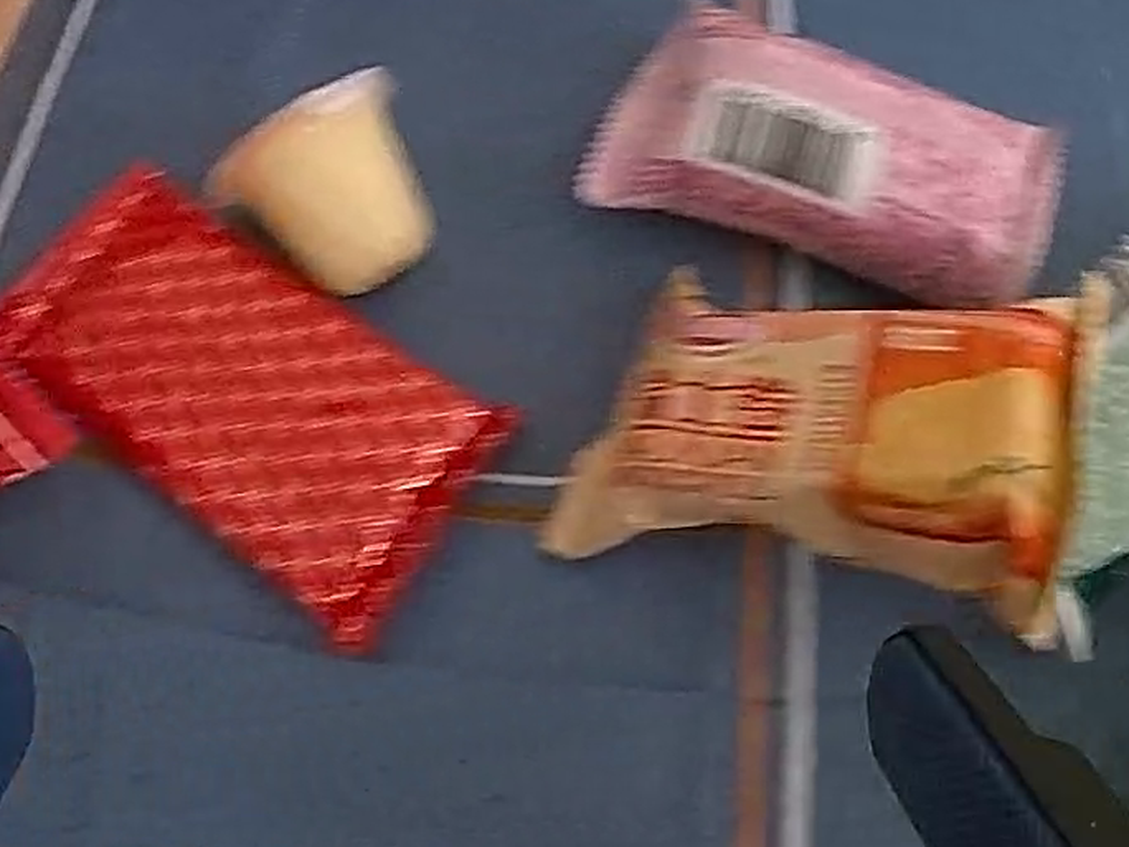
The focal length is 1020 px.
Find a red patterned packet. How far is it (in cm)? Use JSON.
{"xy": [261, 405], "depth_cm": 21.0}
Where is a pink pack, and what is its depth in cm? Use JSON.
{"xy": [746, 129], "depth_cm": 20.5}
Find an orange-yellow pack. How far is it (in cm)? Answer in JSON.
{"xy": [903, 443], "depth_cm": 15.3}
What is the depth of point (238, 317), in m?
0.220
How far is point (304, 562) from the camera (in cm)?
19.5
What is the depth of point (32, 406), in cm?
18.7
